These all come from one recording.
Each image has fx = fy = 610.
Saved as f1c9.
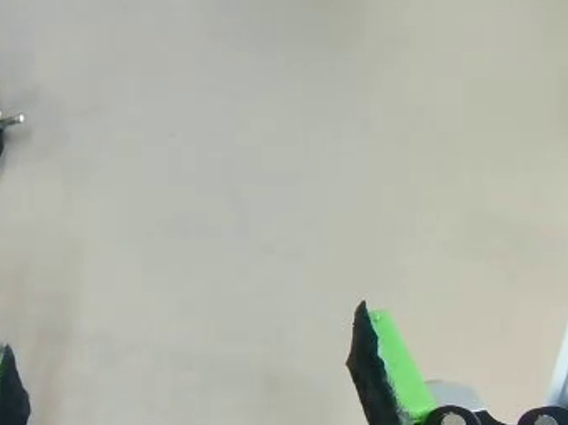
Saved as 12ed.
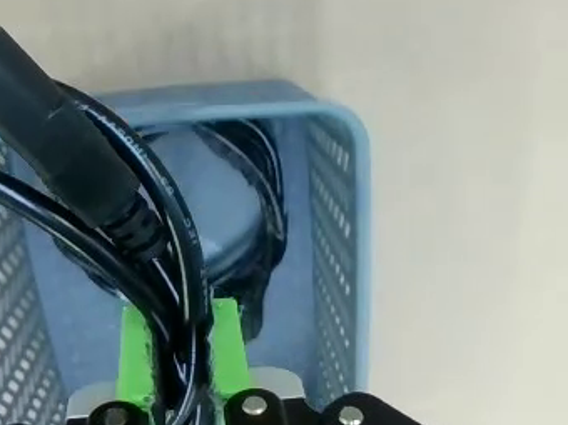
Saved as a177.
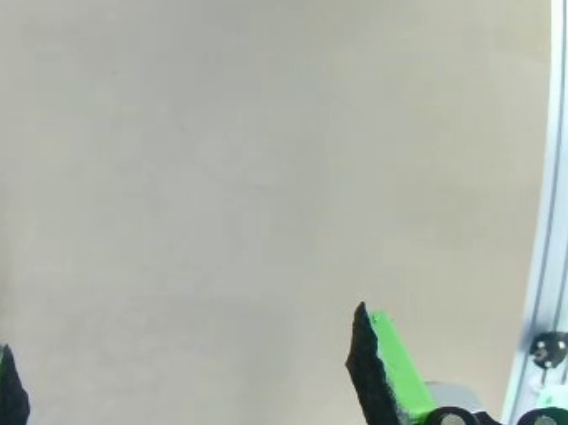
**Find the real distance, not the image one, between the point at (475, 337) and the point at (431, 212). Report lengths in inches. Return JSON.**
{"answer_in": 3.3}

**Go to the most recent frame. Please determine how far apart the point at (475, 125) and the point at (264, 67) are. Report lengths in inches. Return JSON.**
{"answer_in": 5.0}

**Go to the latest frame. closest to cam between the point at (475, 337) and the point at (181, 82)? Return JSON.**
{"answer": "point at (181, 82)"}

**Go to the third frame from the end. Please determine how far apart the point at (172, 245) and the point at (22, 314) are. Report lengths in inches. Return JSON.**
{"answer_in": 3.5}

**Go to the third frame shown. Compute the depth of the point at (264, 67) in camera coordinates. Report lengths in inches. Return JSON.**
{"answer_in": 11.7}

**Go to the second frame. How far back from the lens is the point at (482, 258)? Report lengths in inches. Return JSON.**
{"answer_in": 17.8}

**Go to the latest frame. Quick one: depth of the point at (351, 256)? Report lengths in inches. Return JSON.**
{"answer_in": 12.7}

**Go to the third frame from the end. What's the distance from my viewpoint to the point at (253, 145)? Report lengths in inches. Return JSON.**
{"answer_in": 11.9}

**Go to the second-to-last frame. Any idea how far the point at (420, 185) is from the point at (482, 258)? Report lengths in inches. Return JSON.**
{"answer_in": 3.3}

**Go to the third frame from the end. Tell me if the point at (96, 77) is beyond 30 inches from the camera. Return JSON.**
{"answer": false}

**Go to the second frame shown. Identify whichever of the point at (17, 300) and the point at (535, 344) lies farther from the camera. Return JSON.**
{"answer": "point at (535, 344)"}

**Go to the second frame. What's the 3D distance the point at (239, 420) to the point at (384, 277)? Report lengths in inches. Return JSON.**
{"answer_in": 13.9}

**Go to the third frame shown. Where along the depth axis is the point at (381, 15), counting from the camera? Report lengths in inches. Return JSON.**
{"answer_in": 12.3}

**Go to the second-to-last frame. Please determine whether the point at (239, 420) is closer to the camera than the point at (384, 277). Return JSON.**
{"answer": true}

